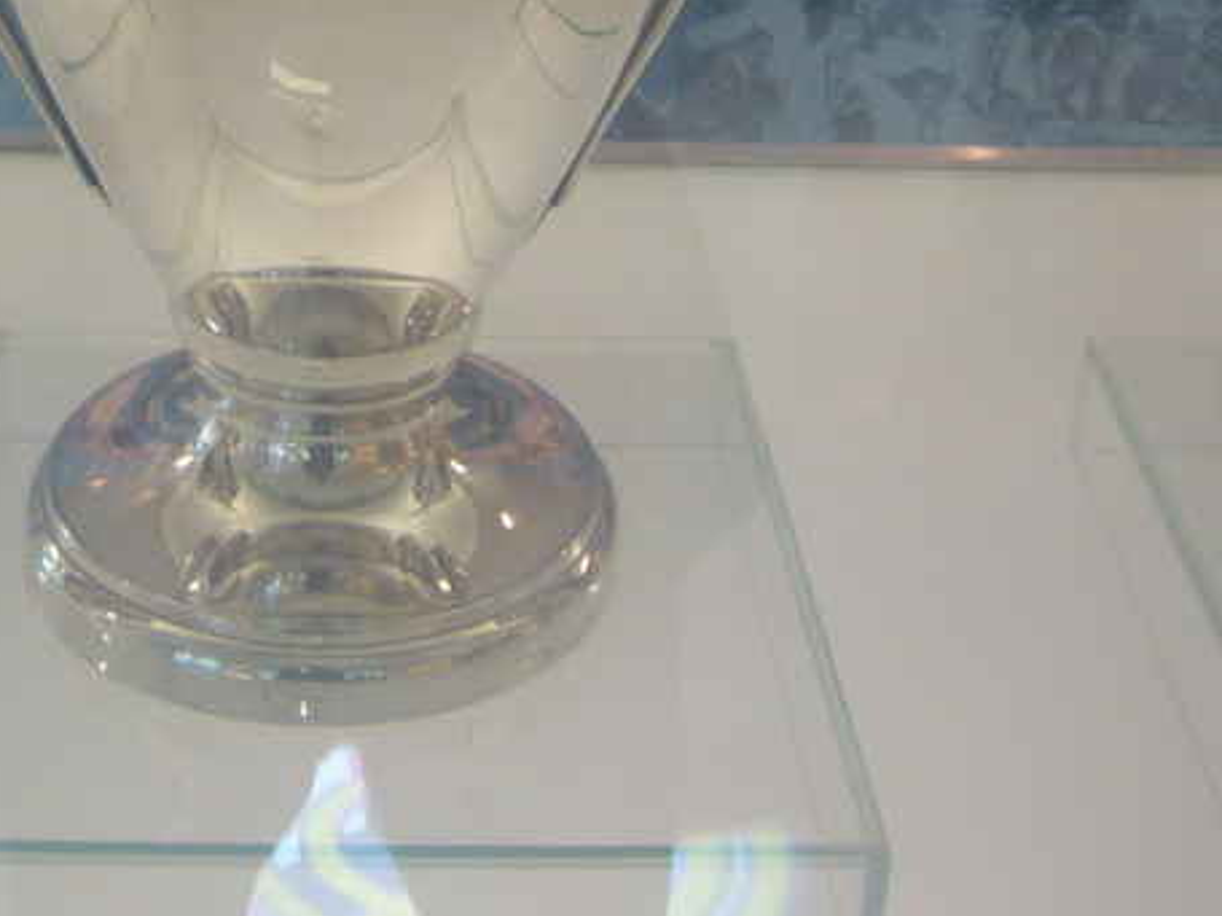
What's the depth to the trophy base at <315, 562> (metres)?

1.36 m.

From the camera, how far is pixel <130, 581> (metres)?

1.37 m.

How long would a straight line from the trophy base at <315, 562> to the glass display block at <396, 815> be (metres)?

0.11 m.

Tell me how far into the scene the glass display block at <396, 815> sits, measured from the camera. [metres]

1.30 m.

Depth of pixel <6, 296> minus depth of pixel <353, 594> (metres)?

0.34 m.

